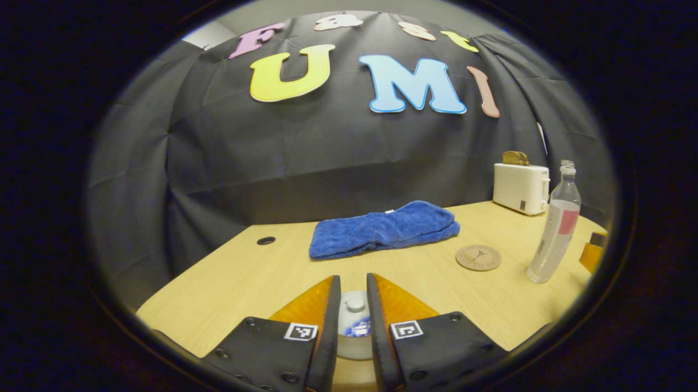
If I'm looking through this camera, how far away is the folded blue towel at [382, 228] in metres? 0.400 metres
Does the camera see the coaster at [478, 257] at a greater distance than the surface at [354, 98]? (yes/no) no
What's the z-distance of the table at [244, 284] from the camera in metres? 0.257 metres
Which has the lower depth value, the surface at [475, 294] or the surface at [425, 180]? the surface at [475, 294]
What distance separates the surface at [354, 98] from the surface at [475, 294] in metres? 0.673 metres
So how far away from us is the surface at [241, 188] in this picture in metres? 0.568 metres
Camera distance of the surface at [238, 260] in metres? 0.354 metres
Which object lies further away from the lens, the surface at [344, 254] or the surface at [363, 136]? the surface at [363, 136]
